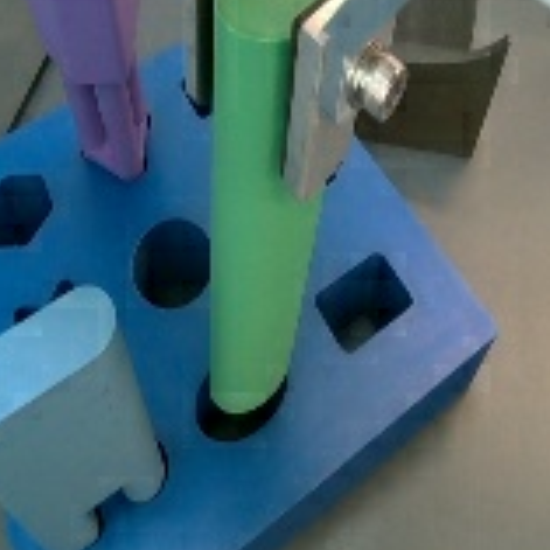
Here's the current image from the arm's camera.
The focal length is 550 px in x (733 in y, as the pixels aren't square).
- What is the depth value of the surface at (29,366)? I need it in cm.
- Maybe 15.1 centimetres.
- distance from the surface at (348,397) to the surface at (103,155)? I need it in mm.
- 171 millimetres or so.
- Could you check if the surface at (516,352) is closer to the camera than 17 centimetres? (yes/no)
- No.
